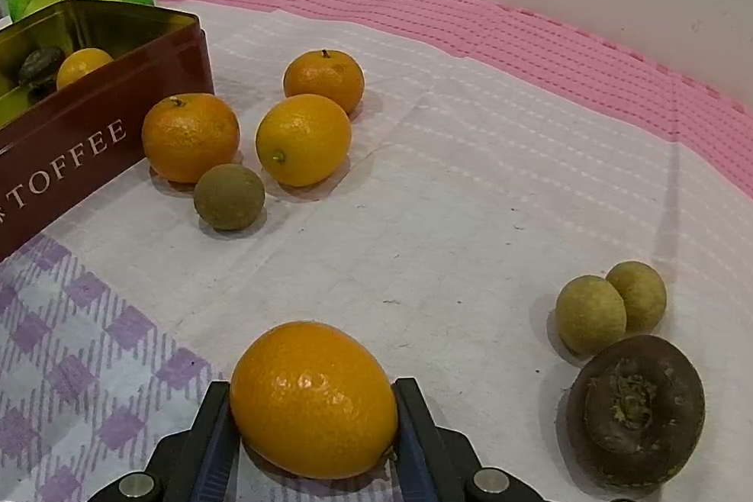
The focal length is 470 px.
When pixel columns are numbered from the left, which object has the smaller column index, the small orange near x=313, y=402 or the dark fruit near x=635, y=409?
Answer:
the small orange
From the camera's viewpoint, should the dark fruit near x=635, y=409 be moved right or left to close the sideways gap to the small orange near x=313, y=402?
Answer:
left
